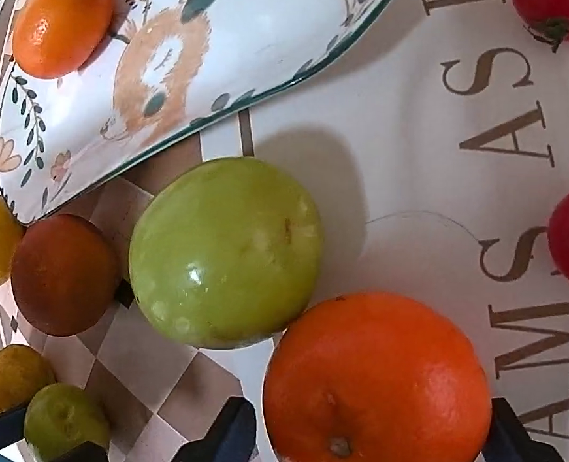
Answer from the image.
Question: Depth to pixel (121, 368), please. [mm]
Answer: ~188 mm.

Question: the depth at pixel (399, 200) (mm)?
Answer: ~121 mm.

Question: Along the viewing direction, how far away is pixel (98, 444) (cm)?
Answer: ~16.9 cm.

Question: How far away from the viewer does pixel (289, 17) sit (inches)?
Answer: ~5.2 in.

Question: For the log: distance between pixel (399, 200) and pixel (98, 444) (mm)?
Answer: ~181 mm.

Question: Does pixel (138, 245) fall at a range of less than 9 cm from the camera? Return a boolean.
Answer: False

